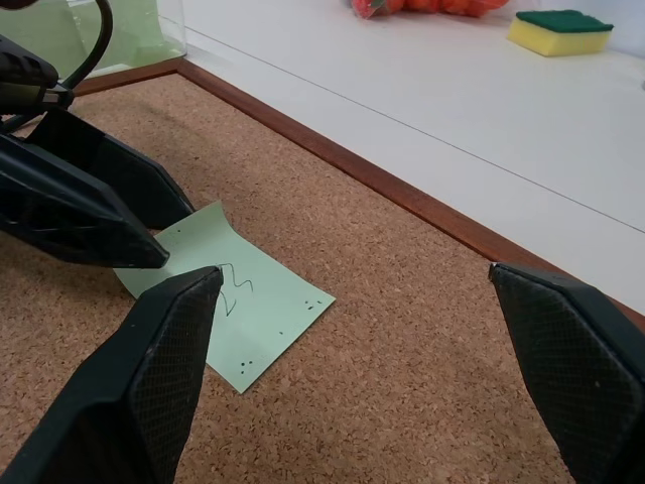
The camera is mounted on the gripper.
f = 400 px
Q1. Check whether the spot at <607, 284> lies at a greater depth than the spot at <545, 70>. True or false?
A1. false

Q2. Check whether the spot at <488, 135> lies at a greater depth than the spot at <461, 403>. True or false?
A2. true

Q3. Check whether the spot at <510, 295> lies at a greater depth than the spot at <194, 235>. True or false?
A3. false

